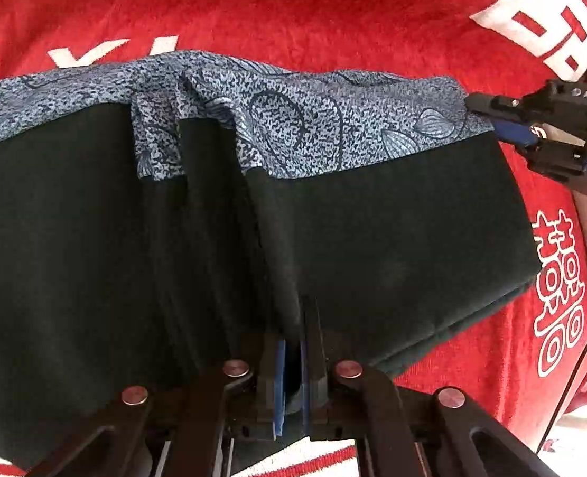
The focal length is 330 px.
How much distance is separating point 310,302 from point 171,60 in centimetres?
12.6

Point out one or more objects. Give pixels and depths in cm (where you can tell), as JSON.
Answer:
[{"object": "cable", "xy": [572, 377]}, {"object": "blue-grey patterned waistband", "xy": [303, 113], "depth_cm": 13.6}, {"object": "pants", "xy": [28, 261], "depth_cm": 10.5}]

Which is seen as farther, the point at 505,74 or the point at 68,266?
the point at 505,74

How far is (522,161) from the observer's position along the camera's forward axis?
283 millimetres

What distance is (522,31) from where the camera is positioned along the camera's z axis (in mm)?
220

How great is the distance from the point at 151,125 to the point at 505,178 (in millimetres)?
217

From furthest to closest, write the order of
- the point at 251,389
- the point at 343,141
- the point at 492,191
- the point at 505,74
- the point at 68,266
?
the point at 505,74, the point at 492,191, the point at 343,141, the point at 68,266, the point at 251,389

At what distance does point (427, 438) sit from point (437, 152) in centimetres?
15.8

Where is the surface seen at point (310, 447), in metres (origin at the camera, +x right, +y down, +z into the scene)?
(0.009, 0.108, 0.142)

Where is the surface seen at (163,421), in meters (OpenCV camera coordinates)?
(-0.032, 0.045, 0.066)

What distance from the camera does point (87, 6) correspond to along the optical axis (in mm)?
141

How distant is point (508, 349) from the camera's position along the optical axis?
20.4cm

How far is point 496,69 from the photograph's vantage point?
28.2 cm

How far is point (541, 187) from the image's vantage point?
29.1cm

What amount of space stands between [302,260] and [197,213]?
4.8 cm

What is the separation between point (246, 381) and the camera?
8.0cm

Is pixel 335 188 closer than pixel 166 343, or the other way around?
pixel 166 343

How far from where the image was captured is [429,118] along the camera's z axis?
16.8 cm
